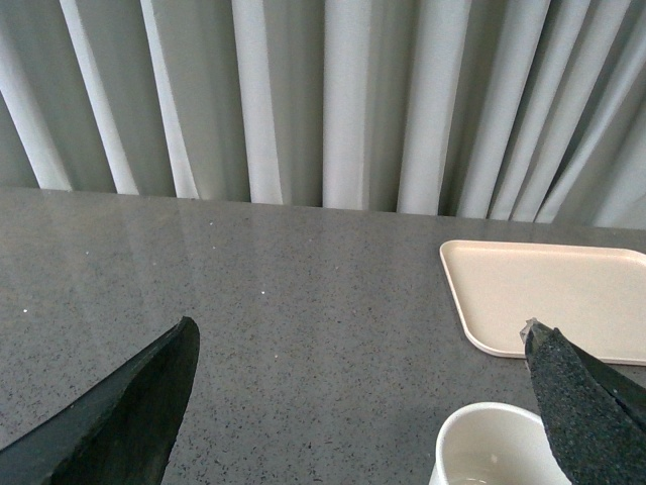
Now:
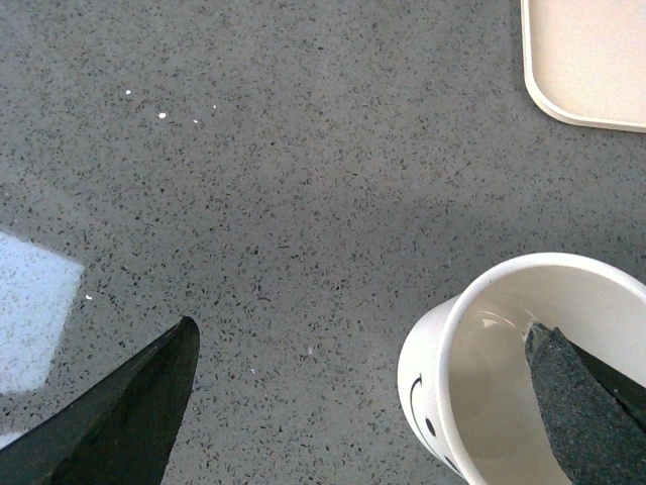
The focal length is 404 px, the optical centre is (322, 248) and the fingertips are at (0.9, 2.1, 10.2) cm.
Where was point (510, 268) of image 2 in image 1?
[467, 412]
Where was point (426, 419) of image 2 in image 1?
out of view
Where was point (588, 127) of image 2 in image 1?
[513, 358]
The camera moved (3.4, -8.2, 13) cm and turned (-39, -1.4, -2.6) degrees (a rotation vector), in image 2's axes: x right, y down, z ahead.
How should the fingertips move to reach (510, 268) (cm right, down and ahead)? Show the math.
Same point in image 1: (467, 412)
Lens distortion: small
Without the rotation = (467, 412) rotated by (39, 1.4, 2.6) degrees = (472, 132)
Shift in y = 132 - 268 = -136 px
Pixels from centre = 132 - 248 = -116 px
Depth = (focal length × move down - pixels from centre × move ahead) / shift = (404 × (-8.2) - (-116) × 13) / (-136) = (-3312.8 - (-1508)) / (-136) = -1804.8 / (-136) = 13.3 cm
Right of the camera = (x - centre x) × depth / focal length = (510 - 322) × 13.3 / 404 = 6.2 cm
Down from the camera = (y - centre y) × depth / focal length = (268 - 248) × 13.3 / 404 = 0.7 cm
Offset = (right, down, depth) - fingertips = (6.2, 0.7, 13.3) - (0.9, 2.1, 10.2) = (5.3, -1.4, 3.1) cm
Is that point where the fingertips would close? no
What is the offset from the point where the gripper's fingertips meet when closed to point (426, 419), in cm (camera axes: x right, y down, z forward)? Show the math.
Same point in image 1: out of view, so can't triangulate
Estimated depth ≈ 15.1 cm
Right of the camera = (x - centre x) × depth / focal length = (426 - 322) × 15.1 / 404 = 3.9 cm
Down from the camera = (y - centre y) × depth / focal length = (419 - 248) × 15.1 / 404 = 6.4 cm
Offset = (right, down, depth) - fingertips = (3.9, 6.4, 15.1) - (0.9, 2.1, 10.2) = (3.0, 4.3, 4.9) cm
Is that point where the fingertips would close? no
